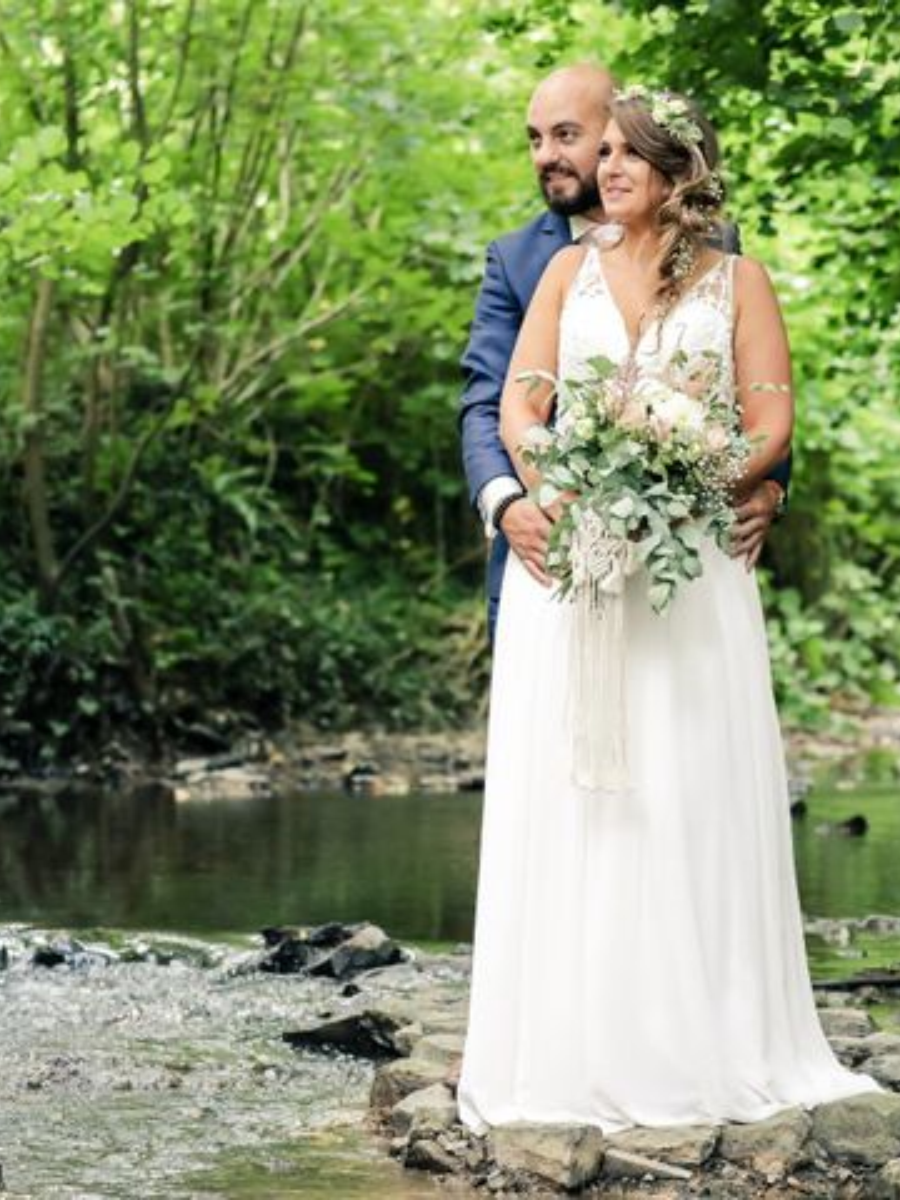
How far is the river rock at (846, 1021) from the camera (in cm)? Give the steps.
Edges: (821, 1022), (872, 1021)
Physical size ≈ 15.6 cm
Size in pixels = √((872 − 821)² + (1022 − 1021)²) = 51 px
Focal length ≈ 2320 px
Depth = focal length × physical size / size in pixels = 2320 × 15.6 / 51 = 709.6 cm
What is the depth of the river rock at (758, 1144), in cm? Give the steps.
Edges: (718, 1141), (809, 1141)
Physical size ≈ 21.0 cm
Size in pixels = 809 − 718 = 91 px
Depth = focal length × physical size / size in pixels = 2320 × 21.0 / 91 = 535.4 cm
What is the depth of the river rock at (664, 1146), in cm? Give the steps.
Edges: (610, 1146), (717, 1142)
Physical size ≈ 24.8 cm
Size in pixels = √((717 − 610)² + (1146 − 1142)²) = 107 px
Depth = focal length × physical size / size in pixels = 2320 × 24.8 / 107 = 537.7 cm
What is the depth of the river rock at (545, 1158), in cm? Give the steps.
Edges: (486, 1145), (604, 1151)
Physical size ≈ 27.1 cm
Size in pixels = √((604 − 486)² + (1151 − 1145)²) = 118 px
Depth = focal length × physical size / size in pixels = 2320 × 27.1 / 118 = 532.8 cm
